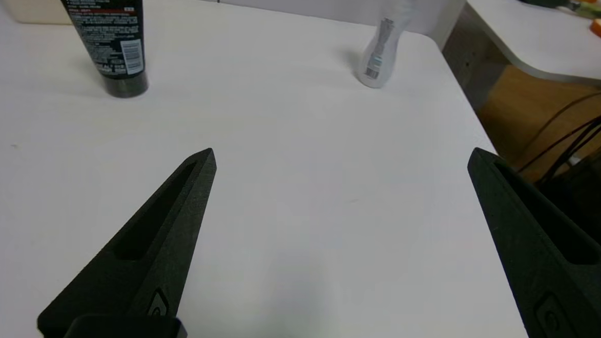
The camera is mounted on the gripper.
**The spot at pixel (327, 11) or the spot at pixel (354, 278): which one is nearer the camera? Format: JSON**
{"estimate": "spot at pixel (354, 278)"}

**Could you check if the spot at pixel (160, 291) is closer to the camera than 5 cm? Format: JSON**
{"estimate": false}

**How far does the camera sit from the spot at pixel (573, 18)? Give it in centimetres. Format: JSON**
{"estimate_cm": 86.5}

